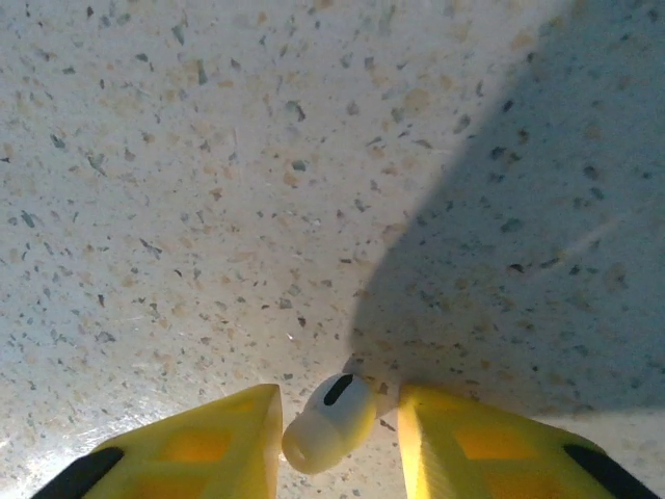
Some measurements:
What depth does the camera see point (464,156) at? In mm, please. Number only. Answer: 73
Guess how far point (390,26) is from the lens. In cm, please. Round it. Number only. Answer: 7
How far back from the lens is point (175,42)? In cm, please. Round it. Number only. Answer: 8
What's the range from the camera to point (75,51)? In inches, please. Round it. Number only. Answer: 4
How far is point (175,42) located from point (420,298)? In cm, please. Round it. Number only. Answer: 7
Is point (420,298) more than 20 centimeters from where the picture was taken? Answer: no
